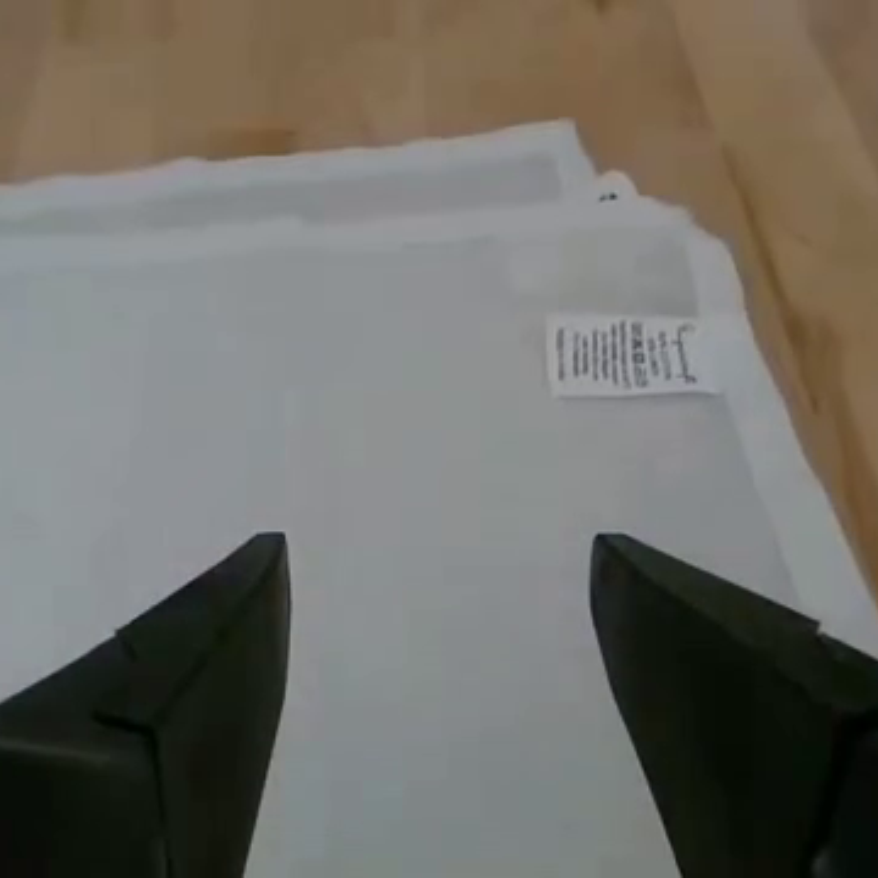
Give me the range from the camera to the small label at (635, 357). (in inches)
I'd estimate 8.8 in.
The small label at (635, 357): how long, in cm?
4.1 cm.
